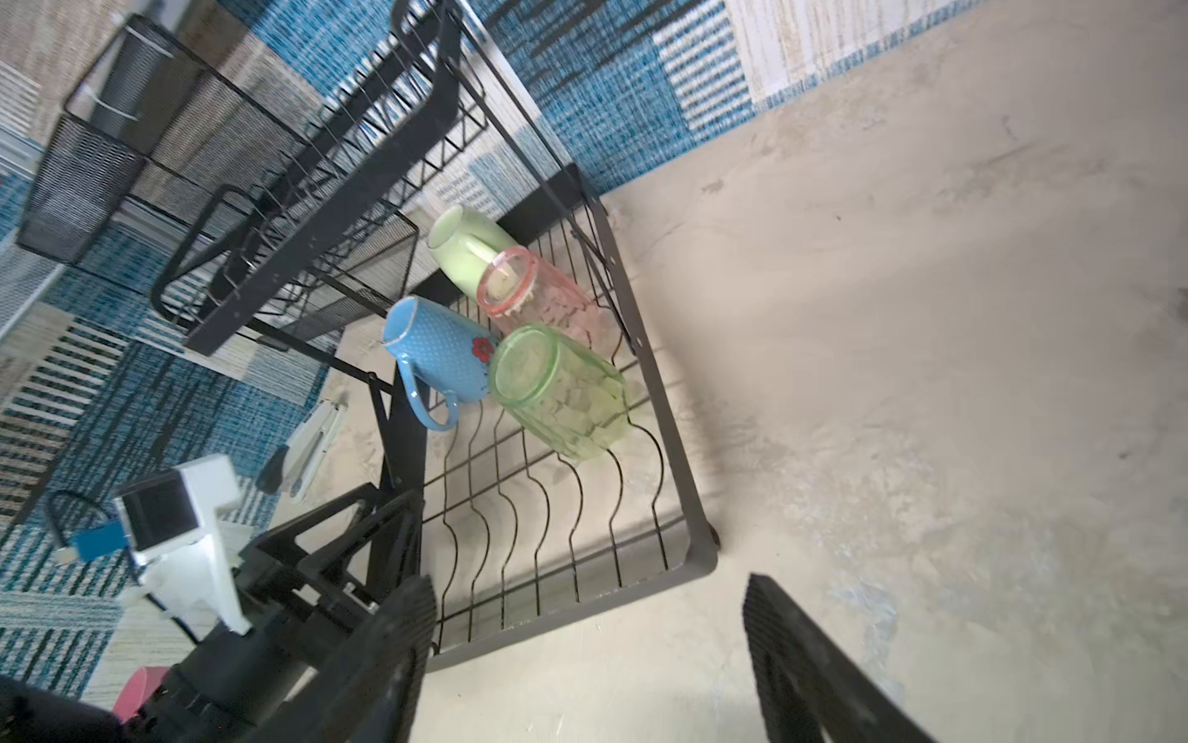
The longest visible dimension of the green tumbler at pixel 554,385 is 12.0 cm.
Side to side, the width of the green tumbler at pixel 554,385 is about 7.2 cm.
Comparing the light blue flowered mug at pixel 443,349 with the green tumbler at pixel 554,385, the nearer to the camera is the green tumbler.
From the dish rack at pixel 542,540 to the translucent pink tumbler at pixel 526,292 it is 19.5 cm.
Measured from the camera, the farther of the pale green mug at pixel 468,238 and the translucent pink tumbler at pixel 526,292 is the pale green mug.
